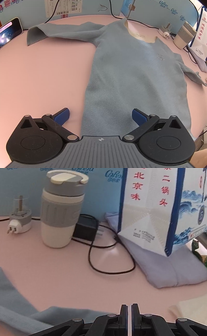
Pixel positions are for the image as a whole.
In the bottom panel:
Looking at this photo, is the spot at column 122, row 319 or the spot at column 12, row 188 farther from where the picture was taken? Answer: The spot at column 12, row 188
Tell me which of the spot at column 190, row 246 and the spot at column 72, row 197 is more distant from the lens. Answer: The spot at column 190, row 246
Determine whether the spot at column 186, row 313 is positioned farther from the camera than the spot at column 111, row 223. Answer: No
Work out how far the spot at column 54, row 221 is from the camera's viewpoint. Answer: 27.5 centimeters
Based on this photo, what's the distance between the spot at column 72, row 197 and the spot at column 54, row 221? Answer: 5.6 centimeters
